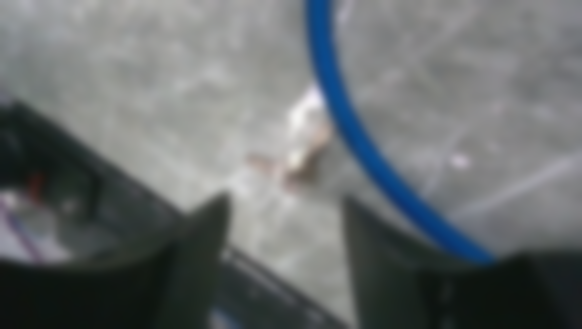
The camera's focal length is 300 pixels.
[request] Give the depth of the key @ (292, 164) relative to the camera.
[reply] About 7.2 in
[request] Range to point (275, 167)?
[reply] About 7.4 in
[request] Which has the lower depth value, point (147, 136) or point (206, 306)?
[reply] Point (206, 306)
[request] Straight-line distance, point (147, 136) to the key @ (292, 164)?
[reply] About 4.6 in
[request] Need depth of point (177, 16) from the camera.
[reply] About 7.2 in
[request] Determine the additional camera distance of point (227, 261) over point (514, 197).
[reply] About 3.4 in
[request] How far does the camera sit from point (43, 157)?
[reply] About 10.3 in
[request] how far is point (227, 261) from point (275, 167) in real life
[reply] About 3.6 in
